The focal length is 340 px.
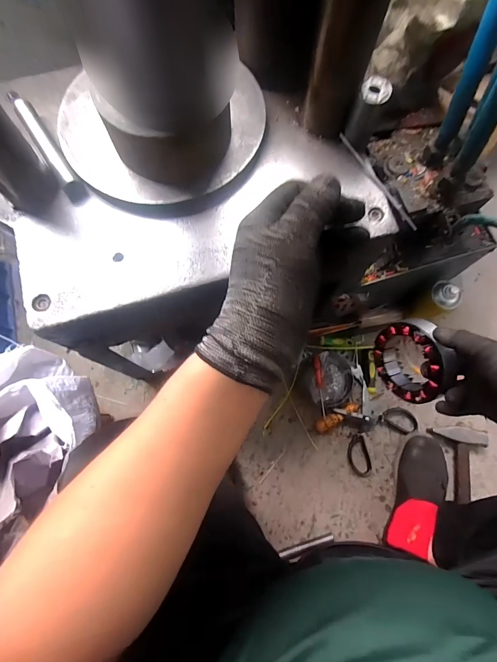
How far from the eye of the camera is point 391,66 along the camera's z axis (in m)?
0.527

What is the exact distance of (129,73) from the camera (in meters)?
0.308

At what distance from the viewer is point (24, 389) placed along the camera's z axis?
50.0 centimetres

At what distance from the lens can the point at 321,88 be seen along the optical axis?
400 mm

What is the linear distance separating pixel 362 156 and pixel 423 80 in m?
0.285

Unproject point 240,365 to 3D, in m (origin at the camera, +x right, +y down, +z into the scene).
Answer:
(-0.005, 0.021, 0.209)

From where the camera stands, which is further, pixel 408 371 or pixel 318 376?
pixel 318 376

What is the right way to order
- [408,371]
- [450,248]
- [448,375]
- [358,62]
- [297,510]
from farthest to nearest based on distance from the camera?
[297,510], [450,248], [408,371], [448,375], [358,62]

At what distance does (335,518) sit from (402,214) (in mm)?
625

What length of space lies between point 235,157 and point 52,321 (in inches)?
11.62

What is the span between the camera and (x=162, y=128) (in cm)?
34.6

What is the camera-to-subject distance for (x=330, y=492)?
74.5 cm

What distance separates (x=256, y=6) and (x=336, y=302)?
42.6cm

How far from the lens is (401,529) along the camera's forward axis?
657 mm

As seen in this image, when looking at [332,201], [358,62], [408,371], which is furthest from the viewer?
[408,371]

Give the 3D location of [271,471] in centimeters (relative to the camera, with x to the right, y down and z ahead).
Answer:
(5.1, 31.5, 75.3)

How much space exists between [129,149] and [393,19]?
0.470 meters

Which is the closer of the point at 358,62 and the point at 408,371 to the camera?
the point at 358,62

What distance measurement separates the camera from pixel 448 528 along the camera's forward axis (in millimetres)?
579

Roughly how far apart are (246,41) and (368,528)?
895 mm

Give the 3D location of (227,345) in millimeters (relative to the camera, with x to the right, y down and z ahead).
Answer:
(-13, 9, 207)

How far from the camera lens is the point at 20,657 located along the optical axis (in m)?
0.194

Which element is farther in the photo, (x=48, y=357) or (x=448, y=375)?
(x=48, y=357)
